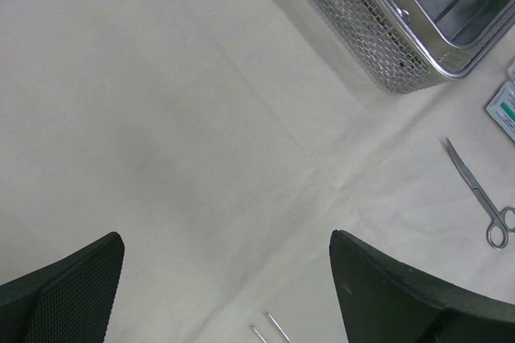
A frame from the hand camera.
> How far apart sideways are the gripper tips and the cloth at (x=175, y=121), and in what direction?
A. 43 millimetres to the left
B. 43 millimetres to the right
A.
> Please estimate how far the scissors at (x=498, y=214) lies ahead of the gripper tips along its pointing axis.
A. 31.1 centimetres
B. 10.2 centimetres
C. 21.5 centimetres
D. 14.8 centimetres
D.
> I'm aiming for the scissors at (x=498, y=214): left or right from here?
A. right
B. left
A.
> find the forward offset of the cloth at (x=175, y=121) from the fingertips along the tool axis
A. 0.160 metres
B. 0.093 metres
A.
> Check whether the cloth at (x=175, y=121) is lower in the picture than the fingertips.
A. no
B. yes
A.
